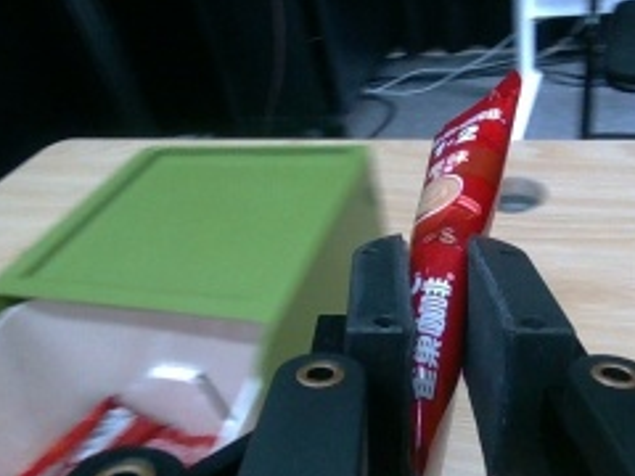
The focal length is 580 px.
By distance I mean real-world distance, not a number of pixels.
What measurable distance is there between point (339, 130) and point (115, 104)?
25.67 inches

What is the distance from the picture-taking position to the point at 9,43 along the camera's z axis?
1.323 m

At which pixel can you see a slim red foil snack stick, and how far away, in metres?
(464, 197), 0.112 metres

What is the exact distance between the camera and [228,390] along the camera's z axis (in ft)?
0.837

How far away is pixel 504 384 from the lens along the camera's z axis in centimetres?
7.3

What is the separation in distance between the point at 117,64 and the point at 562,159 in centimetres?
131.0

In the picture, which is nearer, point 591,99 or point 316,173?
point 316,173

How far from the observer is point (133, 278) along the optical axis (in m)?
0.242

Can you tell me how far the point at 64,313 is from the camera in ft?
0.843

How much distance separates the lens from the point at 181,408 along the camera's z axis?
0.892ft

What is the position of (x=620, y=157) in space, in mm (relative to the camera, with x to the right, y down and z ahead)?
(244, -65, 443)

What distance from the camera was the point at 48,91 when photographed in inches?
56.05

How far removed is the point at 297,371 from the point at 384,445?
0.017 metres

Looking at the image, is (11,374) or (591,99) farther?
(591,99)

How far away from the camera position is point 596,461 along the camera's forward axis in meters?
0.058

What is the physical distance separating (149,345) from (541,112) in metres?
1.738

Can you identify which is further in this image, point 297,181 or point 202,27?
point 202,27

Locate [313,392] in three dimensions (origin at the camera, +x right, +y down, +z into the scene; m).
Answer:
(0.000, 0.018, 0.067)
